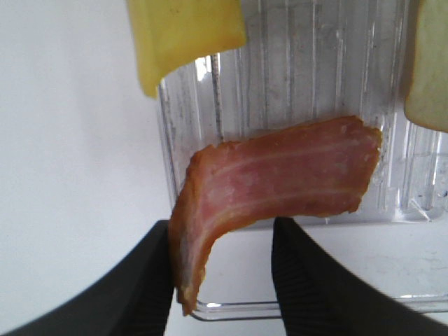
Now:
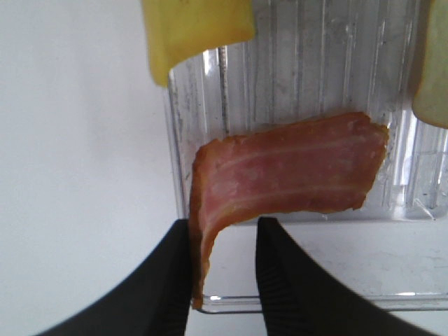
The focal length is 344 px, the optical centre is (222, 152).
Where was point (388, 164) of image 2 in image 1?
[383, 167]
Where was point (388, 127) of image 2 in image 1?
[381, 129]
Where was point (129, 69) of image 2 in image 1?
[123, 78]
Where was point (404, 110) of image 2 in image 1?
[396, 113]
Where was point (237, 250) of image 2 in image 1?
[234, 256]
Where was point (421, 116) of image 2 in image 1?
[413, 119]
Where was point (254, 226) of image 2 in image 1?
[254, 231]
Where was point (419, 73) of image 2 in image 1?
[410, 76]
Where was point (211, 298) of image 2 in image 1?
[207, 305]
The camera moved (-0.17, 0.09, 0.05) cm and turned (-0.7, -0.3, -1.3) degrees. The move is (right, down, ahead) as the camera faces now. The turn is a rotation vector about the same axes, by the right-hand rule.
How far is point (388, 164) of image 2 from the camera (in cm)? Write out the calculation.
Match in image 1: (383, 167)
Lens distortion: small
With the camera's turn undone = (383, 167) rotated by (0.7, 0.3, 1.3) degrees = (385, 166)
Parallax in x = 385 - 388 = -3 px, too small to triangulate
Depth ~ 16.4 cm
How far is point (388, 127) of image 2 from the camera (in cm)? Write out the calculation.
Match in image 1: (381, 129)
Lens distortion: small
With the camera's turn undone = (381, 129) rotated by (0.7, 0.3, 1.3) degrees = (384, 128)
Parallax in x = 384 - 388 = -4 px, too small to triangulate
Depth ~ 15.8 cm
